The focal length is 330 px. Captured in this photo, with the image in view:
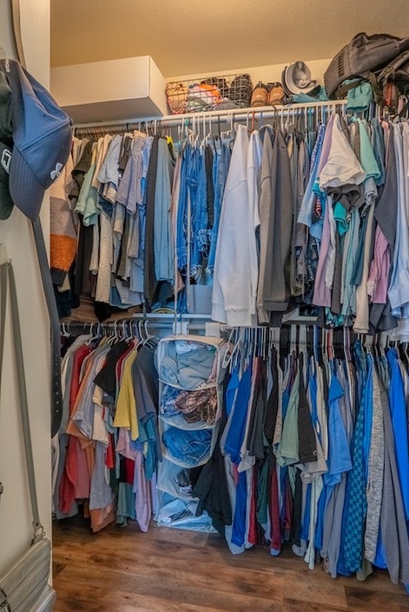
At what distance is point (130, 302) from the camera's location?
5.59 feet

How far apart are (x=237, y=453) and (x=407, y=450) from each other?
725mm

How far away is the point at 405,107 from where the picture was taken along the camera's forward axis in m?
1.44

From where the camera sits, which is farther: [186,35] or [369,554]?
[186,35]

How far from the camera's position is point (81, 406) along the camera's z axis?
1.69 meters

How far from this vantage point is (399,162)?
4.28ft

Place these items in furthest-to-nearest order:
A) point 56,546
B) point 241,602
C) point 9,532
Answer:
point 56,546
point 241,602
point 9,532

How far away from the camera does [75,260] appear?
1715mm

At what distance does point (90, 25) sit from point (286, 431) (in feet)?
7.16

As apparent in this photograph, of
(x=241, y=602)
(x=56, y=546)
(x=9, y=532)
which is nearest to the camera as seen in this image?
(x=9, y=532)

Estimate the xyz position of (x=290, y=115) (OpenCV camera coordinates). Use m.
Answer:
(0.42, -0.92, 1.62)

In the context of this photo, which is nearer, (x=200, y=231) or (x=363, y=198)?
(x=363, y=198)

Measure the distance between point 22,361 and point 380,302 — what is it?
1240mm

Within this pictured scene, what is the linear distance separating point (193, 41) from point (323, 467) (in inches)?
86.7

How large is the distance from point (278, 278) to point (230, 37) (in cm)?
133

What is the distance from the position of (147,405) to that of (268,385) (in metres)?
0.60

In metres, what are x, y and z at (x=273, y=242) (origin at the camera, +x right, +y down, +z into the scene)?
(0.29, -0.26, 1.40)

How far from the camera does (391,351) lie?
147 cm

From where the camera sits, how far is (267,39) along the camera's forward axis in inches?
69.5

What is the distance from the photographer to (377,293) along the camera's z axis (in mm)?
1292

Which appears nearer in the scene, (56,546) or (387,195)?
(387,195)

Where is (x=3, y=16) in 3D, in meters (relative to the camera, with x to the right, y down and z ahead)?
(-0.44, -0.63, 0.79)

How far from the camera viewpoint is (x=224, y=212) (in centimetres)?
151
